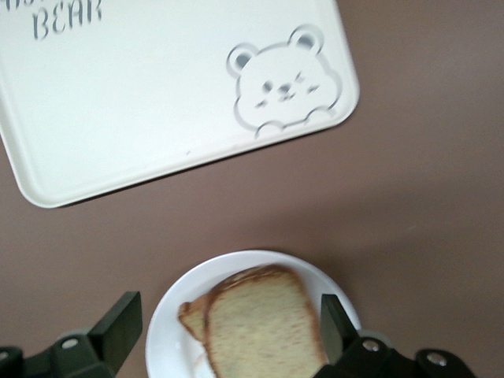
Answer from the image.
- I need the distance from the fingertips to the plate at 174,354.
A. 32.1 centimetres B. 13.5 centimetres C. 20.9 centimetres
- C
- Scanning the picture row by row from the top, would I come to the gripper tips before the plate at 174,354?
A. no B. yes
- B
